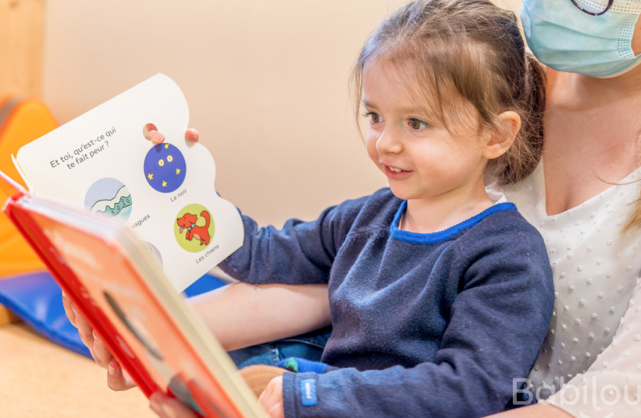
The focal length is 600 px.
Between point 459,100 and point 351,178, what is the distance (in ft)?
2.13

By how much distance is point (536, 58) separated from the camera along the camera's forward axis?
856 millimetres

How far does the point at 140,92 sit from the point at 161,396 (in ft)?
1.51

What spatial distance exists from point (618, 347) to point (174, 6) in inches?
54.9

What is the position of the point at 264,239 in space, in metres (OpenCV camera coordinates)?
(-0.10, 0.05, 1.04)

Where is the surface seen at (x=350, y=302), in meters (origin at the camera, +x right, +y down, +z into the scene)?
(0.04, 0.14, 0.87)

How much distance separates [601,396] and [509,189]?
0.37 m

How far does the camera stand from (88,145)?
825 mm

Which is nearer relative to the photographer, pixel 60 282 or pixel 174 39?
pixel 60 282

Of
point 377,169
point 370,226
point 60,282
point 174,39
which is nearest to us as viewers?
point 60,282

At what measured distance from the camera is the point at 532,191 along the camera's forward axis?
0.92m

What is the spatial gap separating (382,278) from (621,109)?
405 mm

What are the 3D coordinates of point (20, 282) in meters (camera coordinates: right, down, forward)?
(-0.81, 0.20, 1.61)

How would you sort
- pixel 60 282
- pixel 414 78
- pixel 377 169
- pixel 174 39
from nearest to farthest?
pixel 60 282 < pixel 414 78 < pixel 377 169 < pixel 174 39

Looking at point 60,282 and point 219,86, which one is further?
point 219,86

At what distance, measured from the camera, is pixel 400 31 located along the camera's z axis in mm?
821

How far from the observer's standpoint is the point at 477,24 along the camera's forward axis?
2.63ft

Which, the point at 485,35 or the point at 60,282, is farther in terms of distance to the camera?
the point at 485,35

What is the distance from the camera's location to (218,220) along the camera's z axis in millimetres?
967

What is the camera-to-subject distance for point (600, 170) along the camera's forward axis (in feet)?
2.74

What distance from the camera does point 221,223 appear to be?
3.19 ft

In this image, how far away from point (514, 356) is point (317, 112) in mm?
880

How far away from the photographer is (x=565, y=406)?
26.4 inches
